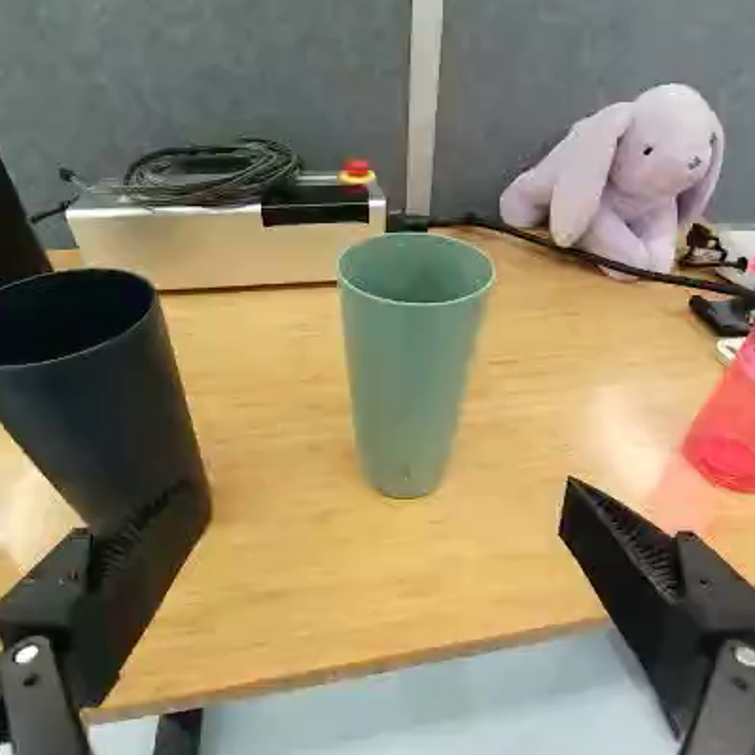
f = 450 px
If the aim is to nudge the plush rabbit at (x=634, y=173) so it ends up further from the dark cup at (x=95, y=400), should the gripper contact the plush rabbit at (x=634, y=173) on its left or right side from the camera's perspective?
left

Viewing this image upside down (turned, not mirrored), which side of the dark cup at (x=95, y=400) is the plush rabbit at (x=634, y=173) on, left or right?
left

A curtain is raised over the photo from its bottom edge. Which of the plush rabbit at (x=634, y=173) or the green cup at (x=415, y=290) gets covered first?
the green cup

Does reaching the green cup at (x=415, y=290) with the camera take a longer move than reaching the dark cup at (x=95, y=400)?
yes

If a printer prints this photo starting from its top edge, which of the dark cup at (x=95, y=400) or the plush rabbit at (x=634, y=173) gets printed first?
the plush rabbit

